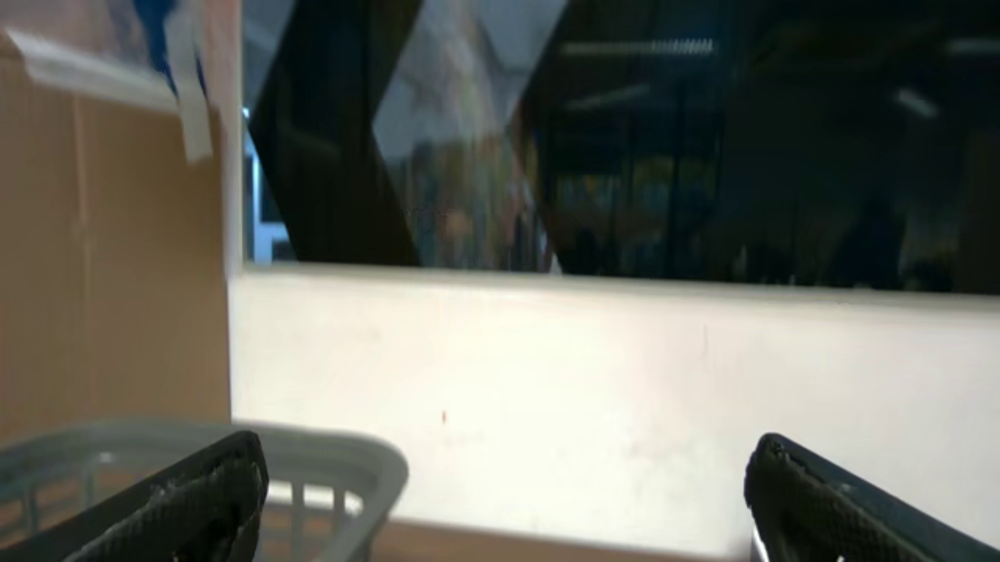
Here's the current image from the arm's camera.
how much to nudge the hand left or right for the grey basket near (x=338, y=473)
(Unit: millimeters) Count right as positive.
-125
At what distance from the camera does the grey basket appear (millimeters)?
382
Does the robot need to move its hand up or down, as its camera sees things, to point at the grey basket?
down
